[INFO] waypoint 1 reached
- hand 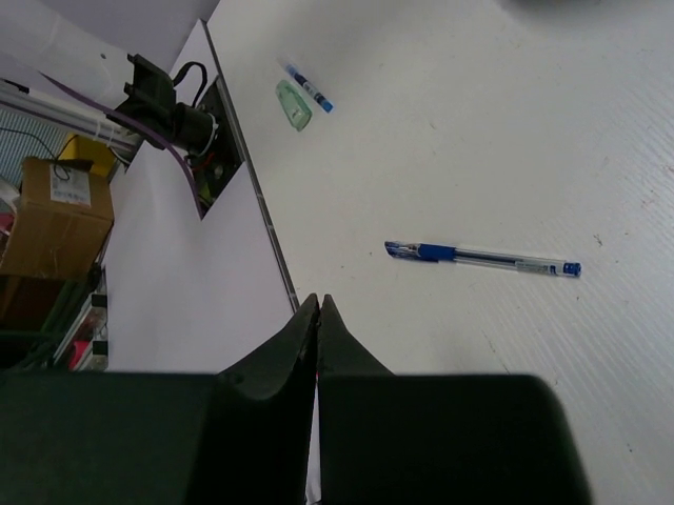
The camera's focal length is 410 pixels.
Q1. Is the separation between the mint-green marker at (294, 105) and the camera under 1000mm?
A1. yes

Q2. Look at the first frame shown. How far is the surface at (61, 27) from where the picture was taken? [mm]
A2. 429

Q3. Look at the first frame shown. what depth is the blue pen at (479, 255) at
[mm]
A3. 294

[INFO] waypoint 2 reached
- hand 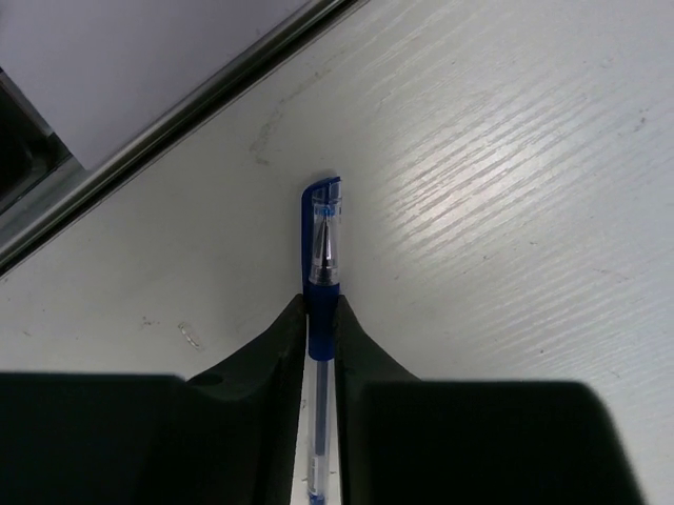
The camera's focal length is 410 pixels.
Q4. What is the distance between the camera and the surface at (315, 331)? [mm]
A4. 146

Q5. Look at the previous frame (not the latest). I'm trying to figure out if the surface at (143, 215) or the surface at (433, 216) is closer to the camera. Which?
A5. surface at (433, 216)

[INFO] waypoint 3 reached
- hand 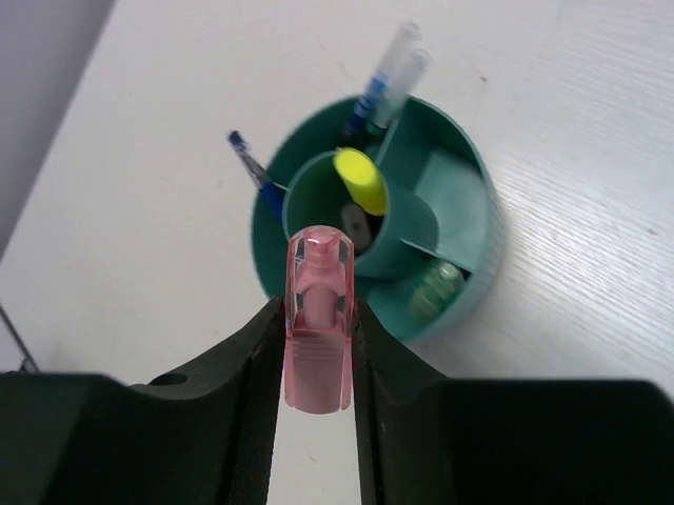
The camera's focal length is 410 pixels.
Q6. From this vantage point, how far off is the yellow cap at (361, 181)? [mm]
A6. 194

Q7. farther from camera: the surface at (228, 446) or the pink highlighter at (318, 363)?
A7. pink highlighter at (318, 363)

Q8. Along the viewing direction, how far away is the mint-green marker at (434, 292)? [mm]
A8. 213

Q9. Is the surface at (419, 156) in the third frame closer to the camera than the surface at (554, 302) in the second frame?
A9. no

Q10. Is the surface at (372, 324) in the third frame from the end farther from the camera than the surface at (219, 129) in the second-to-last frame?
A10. yes

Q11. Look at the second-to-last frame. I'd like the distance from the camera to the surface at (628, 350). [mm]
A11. 150

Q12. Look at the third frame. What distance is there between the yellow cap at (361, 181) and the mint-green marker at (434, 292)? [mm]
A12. 69

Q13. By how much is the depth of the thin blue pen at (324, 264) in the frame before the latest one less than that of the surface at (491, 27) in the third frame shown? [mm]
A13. 167

